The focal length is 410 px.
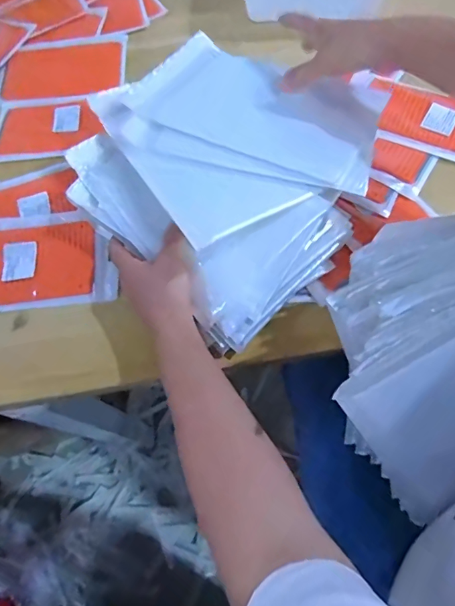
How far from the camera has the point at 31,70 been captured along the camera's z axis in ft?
2.11

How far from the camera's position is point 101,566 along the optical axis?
98.9 centimetres

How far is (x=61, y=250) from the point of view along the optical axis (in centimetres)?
50.4

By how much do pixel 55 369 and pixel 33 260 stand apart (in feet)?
0.46

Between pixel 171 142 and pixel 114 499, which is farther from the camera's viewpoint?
pixel 114 499

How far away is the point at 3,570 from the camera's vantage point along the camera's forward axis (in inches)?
38.69

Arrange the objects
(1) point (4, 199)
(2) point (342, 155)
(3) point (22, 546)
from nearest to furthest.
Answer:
(2) point (342, 155) < (1) point (4, 199) < (3) point (22, 546)

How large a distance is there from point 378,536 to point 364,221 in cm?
33.2

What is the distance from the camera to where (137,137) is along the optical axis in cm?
42.5

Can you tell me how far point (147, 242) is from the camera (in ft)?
1.45

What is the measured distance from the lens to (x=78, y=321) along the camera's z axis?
479mm

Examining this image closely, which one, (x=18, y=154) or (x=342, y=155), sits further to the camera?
(x=18, y=154)

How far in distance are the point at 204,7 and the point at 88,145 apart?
1.334 feet

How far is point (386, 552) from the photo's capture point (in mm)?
421

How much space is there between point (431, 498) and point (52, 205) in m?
0.54

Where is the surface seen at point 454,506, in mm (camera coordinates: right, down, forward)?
(208, 185, 397)

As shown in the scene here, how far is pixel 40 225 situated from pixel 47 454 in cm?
75.5

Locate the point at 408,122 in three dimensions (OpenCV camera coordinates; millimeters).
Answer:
(248, -248, 545)

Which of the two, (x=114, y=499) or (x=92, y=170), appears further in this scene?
(x=114, y=499)

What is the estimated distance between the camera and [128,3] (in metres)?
0.69

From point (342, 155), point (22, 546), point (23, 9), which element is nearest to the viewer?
point (342, 155)

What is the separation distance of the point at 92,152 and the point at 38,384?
0.27 meters

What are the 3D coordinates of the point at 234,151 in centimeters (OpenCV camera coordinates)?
(0.8, -15.8, 41.5)
